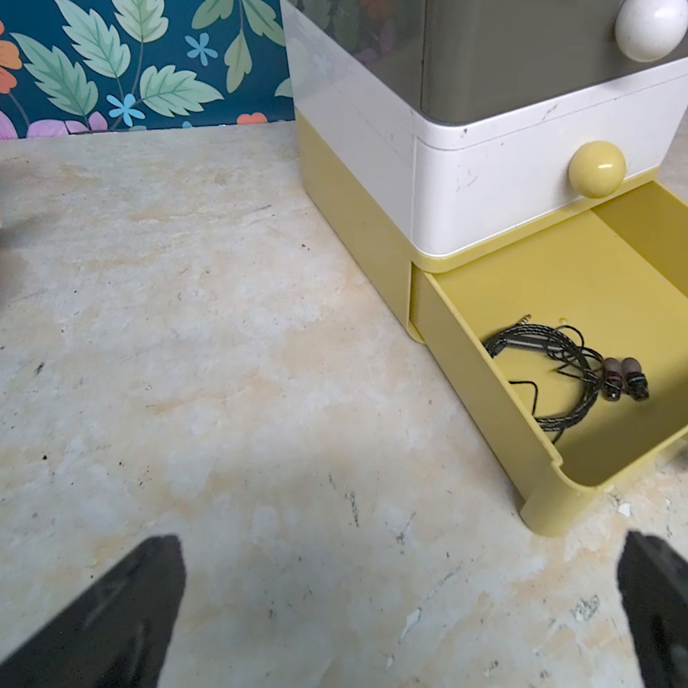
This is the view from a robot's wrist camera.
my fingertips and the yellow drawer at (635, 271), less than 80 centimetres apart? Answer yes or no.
yes

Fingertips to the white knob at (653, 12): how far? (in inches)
The white knob at (653, 12) is 8.3 inches away.

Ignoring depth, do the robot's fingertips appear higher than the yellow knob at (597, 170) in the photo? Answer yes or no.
No.

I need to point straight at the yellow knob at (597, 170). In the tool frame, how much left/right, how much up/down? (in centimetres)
Aligning the claw with the yellow knob at (597, 170) in the tool frame takes 9.8 centimetres right and 3.1 centimetres up.

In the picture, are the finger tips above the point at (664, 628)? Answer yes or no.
Yes.

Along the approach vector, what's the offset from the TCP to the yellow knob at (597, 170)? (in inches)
Around 7.3 inches forward.

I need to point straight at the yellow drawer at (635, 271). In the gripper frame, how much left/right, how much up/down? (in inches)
It's 6.7 inches right and 2.3 inches down in the gripper's frame.

